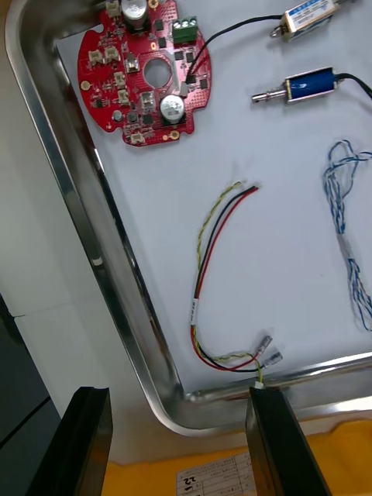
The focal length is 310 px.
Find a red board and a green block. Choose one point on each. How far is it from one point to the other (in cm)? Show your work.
Red board: at (98, 88), depth ≈ 20.6 cm
Green block: at (187, 29), depth ≈ 19.1 cm
Difference in the image plane ≈ 6.7 cm
Depth difference = 20.6 - 19.1 = 1.5 cm
Total distance = sqrt(difference in the image plane^2 + depth difference^2) = sqrt(6.7^2 + 1.5^2) = 6.9 cm
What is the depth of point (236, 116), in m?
0.211
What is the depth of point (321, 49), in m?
0.196
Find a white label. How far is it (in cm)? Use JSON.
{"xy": [232, 476], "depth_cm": 25.6}
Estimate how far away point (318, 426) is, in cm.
27.1
